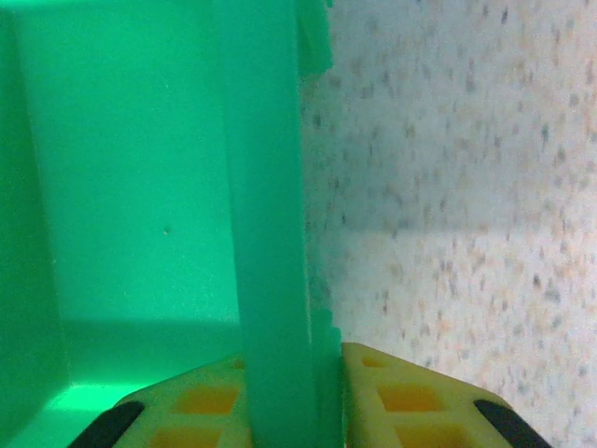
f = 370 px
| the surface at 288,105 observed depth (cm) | 5.1 |
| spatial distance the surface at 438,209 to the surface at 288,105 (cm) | 8.6 |
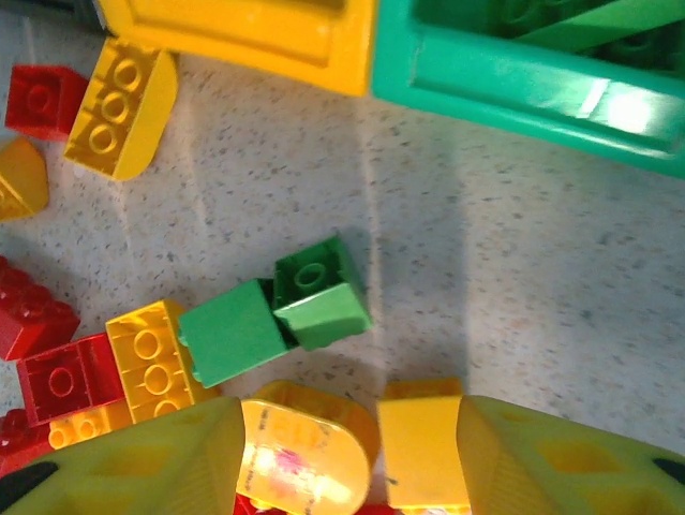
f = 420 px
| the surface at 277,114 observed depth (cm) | 20.1 |
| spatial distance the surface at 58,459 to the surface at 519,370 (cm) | 16.0 |
